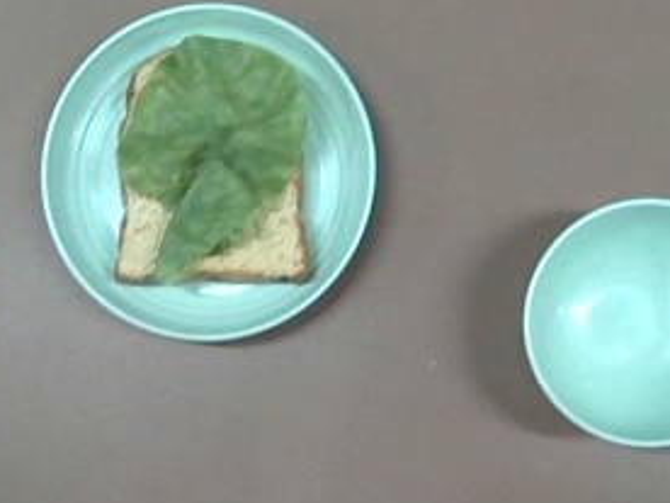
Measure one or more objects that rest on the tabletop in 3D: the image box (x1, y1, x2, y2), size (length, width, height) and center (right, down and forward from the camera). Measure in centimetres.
light green plate: [41, 5, 376, 343]; [19.7, 19.5, 2.1]; [-7.6, -4.4, 58.1] cm

